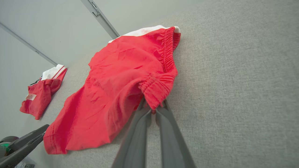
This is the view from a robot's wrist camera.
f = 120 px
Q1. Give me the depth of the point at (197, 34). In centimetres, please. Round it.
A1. Its depth is about 20 cm.

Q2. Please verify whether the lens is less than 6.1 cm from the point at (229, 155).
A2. No

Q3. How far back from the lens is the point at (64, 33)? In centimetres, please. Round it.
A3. That's 83 cm.

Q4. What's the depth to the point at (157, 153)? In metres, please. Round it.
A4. Somewhere near 0.13 m.

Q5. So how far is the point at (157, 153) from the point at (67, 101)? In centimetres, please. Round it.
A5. Best guess: 22 cm.

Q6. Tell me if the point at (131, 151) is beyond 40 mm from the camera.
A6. Yes

